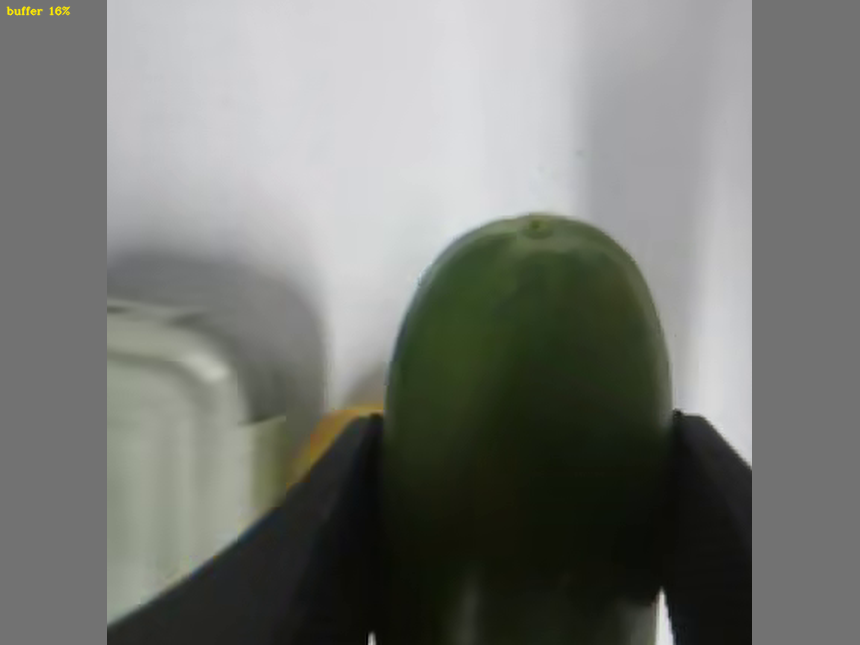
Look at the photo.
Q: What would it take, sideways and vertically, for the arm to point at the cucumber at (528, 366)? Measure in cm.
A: Right by 0.0 centimeters, up by 2.9 centimeters.
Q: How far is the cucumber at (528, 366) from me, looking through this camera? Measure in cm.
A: 9.2 centimeters.
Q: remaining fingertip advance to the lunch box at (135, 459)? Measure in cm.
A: 10.0 centimeters.
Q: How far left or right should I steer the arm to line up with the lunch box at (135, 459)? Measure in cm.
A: Left by 12.2 centimeters.
